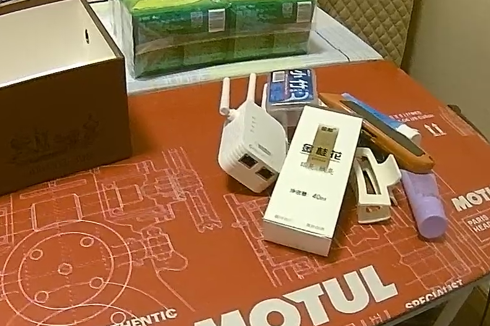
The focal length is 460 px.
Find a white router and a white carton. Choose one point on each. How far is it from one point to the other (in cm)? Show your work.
White router: pixel (249, 147), depth ≈ 41.3 cm
White carton: pixel (314, 181), depth ≈ 39.5 cm
Difference across the image ≈ 6.5 cm
Depth difference = 41.3 - 39.5 = 1.8 cm
Total distance = sqrt(difference across the image^2 + depth difference^2) = sqrt(6.5^2 + 1.8^2) = 6.7 cm
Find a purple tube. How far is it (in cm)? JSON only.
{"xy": [425, 206], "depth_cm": 41.6}
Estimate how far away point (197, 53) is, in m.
0.59
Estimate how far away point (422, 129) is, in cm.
55.8
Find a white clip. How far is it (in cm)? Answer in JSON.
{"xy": [373, 191], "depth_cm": 44.1}
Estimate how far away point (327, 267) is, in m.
0.39
